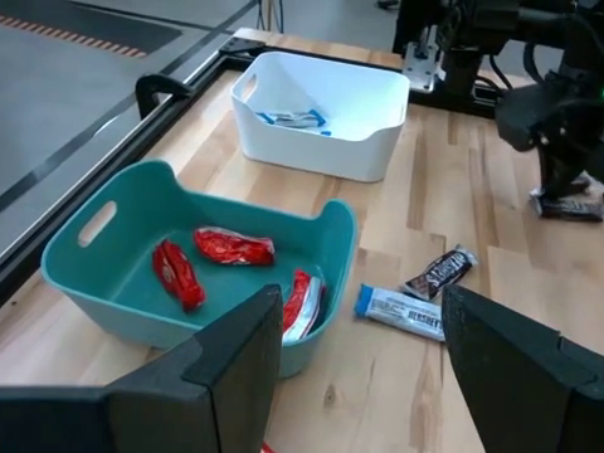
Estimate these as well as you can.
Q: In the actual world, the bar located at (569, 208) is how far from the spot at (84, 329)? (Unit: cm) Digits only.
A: 50.3
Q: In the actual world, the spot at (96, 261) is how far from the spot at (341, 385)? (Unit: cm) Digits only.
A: 21.5
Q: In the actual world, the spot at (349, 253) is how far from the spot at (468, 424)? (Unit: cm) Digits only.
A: 15.3
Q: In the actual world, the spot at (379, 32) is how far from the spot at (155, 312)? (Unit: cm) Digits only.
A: 321.8
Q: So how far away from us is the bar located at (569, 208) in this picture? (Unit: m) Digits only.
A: 0.447
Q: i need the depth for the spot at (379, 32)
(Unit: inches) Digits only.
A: 120.8
